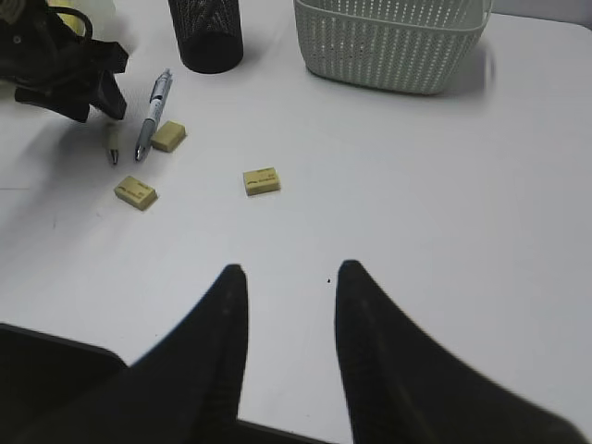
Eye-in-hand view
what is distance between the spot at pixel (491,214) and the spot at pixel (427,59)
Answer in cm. Approx. 17.2cm.
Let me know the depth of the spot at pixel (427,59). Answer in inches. Approx. 18.4in.
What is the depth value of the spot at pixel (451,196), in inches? Approx. 16.8in.
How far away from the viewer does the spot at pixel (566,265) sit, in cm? Approx. 38.2cm.
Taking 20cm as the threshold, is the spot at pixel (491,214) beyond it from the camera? Yes.
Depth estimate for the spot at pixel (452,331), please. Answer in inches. Approx. 13.6in.
